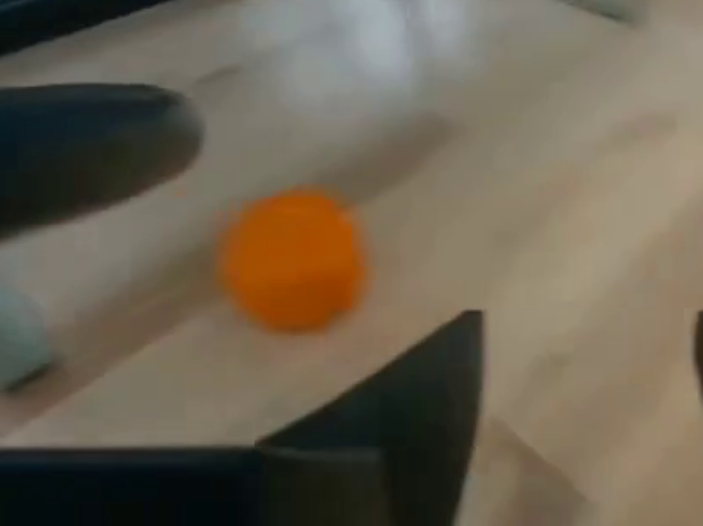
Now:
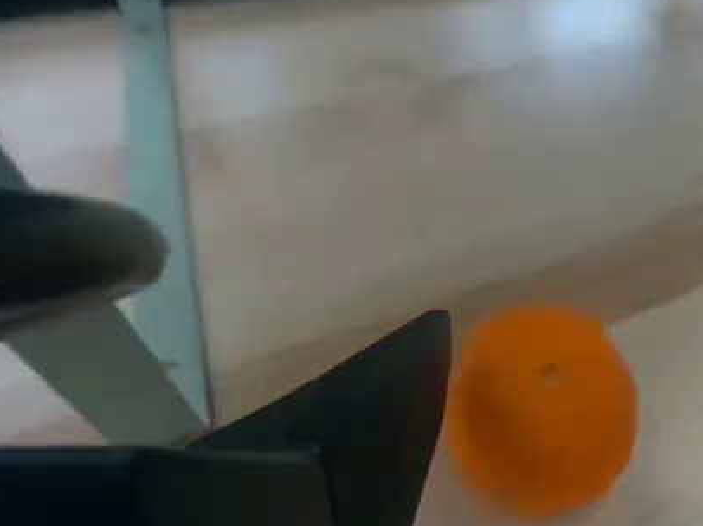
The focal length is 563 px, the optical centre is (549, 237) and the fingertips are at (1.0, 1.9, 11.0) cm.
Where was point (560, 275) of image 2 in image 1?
[310, 190]
